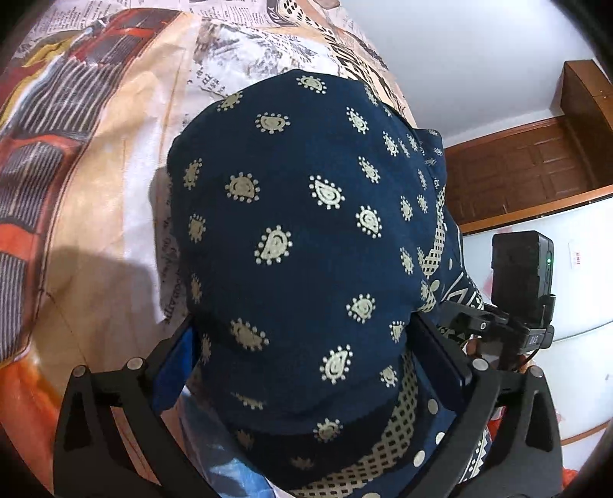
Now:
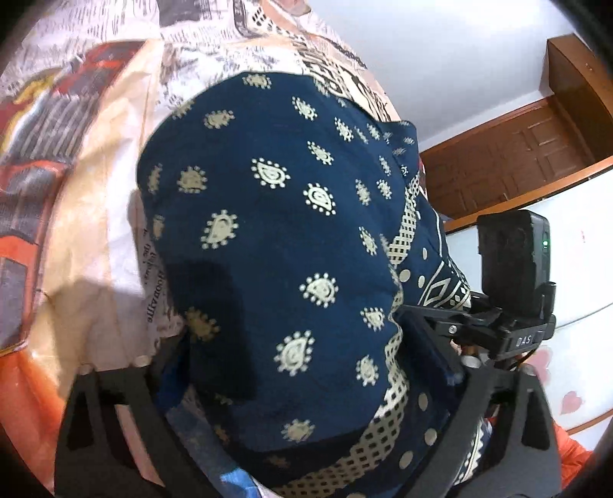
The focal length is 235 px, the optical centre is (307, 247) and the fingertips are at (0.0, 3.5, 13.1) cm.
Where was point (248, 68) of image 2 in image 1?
[291, 59]
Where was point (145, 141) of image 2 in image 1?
[173, 124]
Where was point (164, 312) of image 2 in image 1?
[182, 313]
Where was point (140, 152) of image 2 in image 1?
[168, 136]
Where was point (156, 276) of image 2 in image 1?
[175, 274]
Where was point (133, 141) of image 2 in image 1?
[158, 120]
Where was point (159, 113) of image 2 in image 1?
[191, 93]
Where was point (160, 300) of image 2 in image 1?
[180, 300]
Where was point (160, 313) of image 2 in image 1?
[179, 314]
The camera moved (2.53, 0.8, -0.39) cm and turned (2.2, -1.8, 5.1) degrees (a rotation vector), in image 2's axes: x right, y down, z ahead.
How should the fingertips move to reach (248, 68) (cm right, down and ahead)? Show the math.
Same point in image 1: (291, 59)
Lens distortion: too large to triangulate
Depth ≈ 14.0 cm
Right of the camera ≈ -4.6 cm
Down from the camera ≈ -14.0 cm
From the fingertips = (right, down, depth) - fingertips = (-4.6, -14.0, 14.0) - (0.0, 3.5, 13.1) = (-4.6, -17.5, 0.9) cm
Is that point where the fingertips would close? no
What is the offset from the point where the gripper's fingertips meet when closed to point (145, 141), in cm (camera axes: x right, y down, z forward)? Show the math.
Same point in image 1: (173, 124)
Lens distortion: too large to triangulate
Depth ≈ 11.8 cm
Right of the camera ≈ -10.9 cm
Down from the camera ≈ -7.1 cm
From the fingertips = (right, down, depth) - fingertips = (-10.9, -7.1, 11.8) - (0.0, 3.5, 13.1) = (-10.9, -10.6, -1.3) cm
Is that point where the fingertips would close? no
